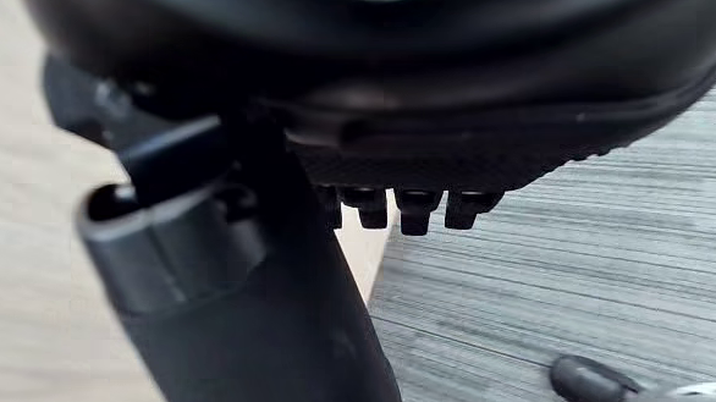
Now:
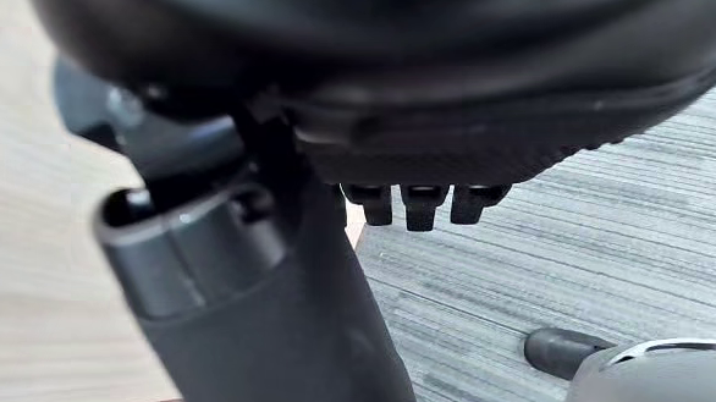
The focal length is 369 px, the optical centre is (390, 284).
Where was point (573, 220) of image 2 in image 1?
[579, 250]
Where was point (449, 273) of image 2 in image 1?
[461, 310]
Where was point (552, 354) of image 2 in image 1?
[572, 386]
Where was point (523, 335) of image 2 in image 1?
[541, 367]
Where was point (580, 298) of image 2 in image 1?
[595, 327]
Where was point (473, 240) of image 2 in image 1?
[482, 276]
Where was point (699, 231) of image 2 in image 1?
[708, 251]
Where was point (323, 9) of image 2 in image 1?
on the gripper
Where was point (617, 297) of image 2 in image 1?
[633, 323]
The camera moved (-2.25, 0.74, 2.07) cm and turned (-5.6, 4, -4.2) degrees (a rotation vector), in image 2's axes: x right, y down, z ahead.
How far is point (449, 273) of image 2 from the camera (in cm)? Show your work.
Same point in image 1: (461, 310)
Lens distortion: small
Without the rotation = (461, 310) rotated by (5.6, -4, 4.2) degrees = (434, 278)
Shift in x = 434 − 449 = -15 px
Pixels from centre = 434 − 390 = 44 px
Depth = (focal length × move right − pixels from centre × move ahead) / shift = (369 × (-2.25) − 44 × 2.07) / (-15) = (-830.25 − 91.08) / (-15) = -921.33 / (-15) = 61.4 cm
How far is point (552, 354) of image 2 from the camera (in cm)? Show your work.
Same point in image 1: (572, 386)
Lens distortion: small
Without the rotation = (572, 386) rotated by (5.6, -4, 4.2) degrees = (531, 357)
Shift in x = 531 − 552 = -21 px
Pixels from centre = 531 − 390 = 141 px
Depth = (focal length × move right − pixels from centre × move ahead) / shift = (369 × (-2.25) − 141 × 2.07) / (-21) = (-830.25 − 291.87) / (-21) = -1122.12 / (-21) = 53.4 cm
